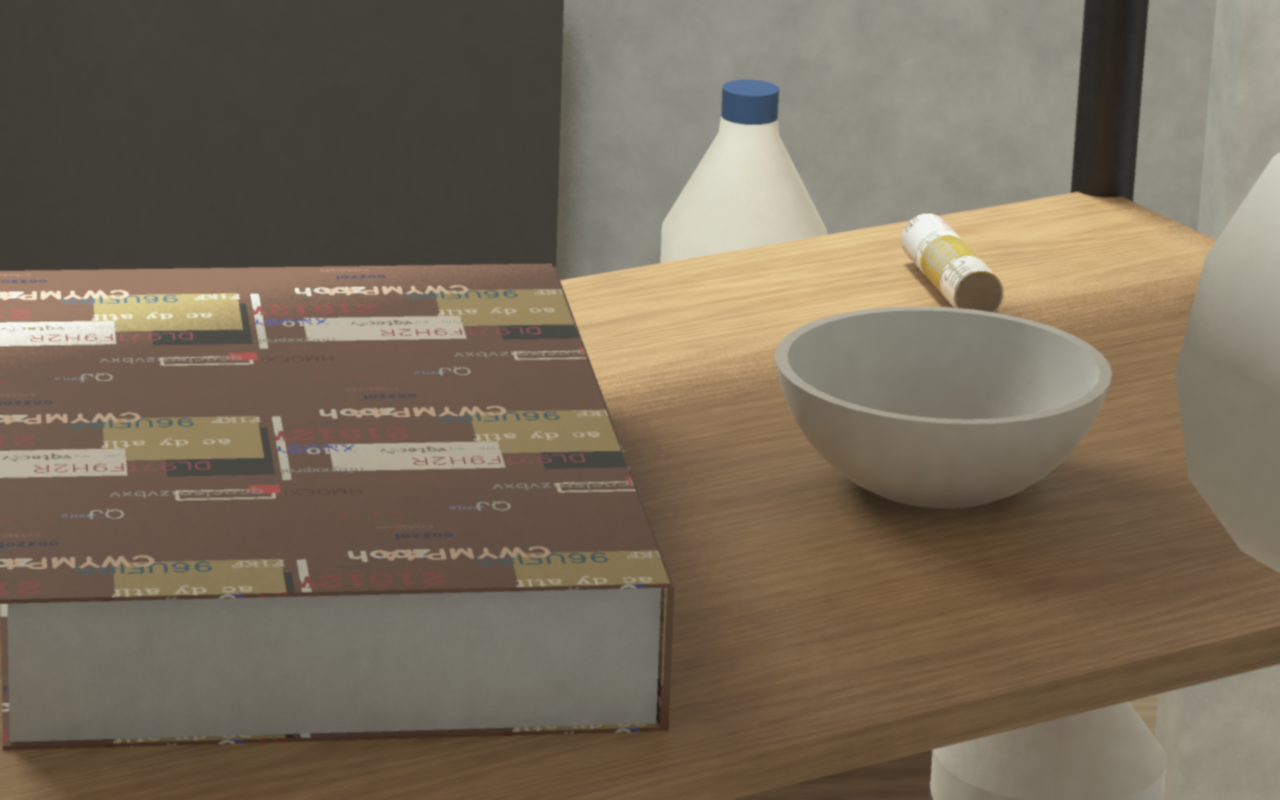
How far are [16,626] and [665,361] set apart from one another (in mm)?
284

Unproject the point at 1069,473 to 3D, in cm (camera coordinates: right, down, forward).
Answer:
(10.7, 1.8, 109.4)

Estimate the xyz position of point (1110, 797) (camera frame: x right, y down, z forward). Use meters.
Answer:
(0.130, 0.110, 1.213)

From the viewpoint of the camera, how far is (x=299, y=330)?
3.513 ft

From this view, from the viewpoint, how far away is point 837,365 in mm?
1102

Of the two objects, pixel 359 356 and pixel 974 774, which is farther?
pixel 974 774

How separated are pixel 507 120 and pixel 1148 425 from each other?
252.7 cm

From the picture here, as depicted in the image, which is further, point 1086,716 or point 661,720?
point 1086,716

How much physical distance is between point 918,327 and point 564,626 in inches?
8.17

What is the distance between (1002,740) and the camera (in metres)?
1.219

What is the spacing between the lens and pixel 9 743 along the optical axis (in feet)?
3.037

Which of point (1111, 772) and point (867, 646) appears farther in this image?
point (1111, 772)

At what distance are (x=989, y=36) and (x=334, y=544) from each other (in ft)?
9.705

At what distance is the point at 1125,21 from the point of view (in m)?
1.284

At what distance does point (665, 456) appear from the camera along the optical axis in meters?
1.095

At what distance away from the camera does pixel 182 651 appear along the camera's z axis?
92.5 cm

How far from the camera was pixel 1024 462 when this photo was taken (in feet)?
3.445
